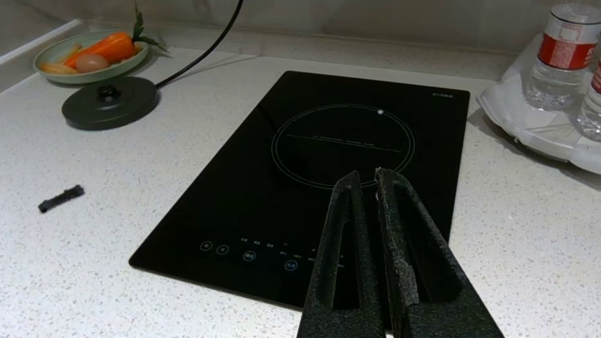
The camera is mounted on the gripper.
I want to know how far the point at column 490, row 275 is from the point at column 222, row 182. Report lengths in cm. No need to be exact.
About 32 centimeters.
Has the point at column 222, row 182 got more than 80 centimeters of space between it and the camera? True or false?
False.
Tell me which of the point at column 565, row 266 and the point at column 333, row 13 is more distant from the lens.
The point at column 333, row 13.
How far would I have to move to get from the point at column 198, row 25 to the point at column 53, row 215 in a straight line (cm)? No need to be exact.
About 46 centimeters.
camera to the point at column 53, row 215 distance pls
Report lengths in cm. No need to be exact.
About 51 centimeters.
I need the actual distance from the point at column 333, row 13 to the point at column 565, row 266, not the on-screen one. Report lengths in cm. No need to be exact.
About 53 centimeters.
which one is more distant the point at column 198, row 25 or the point at column 490, row 275
The point at column 198, row 25.
distance camera the point at column 39, row 44
Report lengths in cm. No need to be exact.
About 81 centimeters.
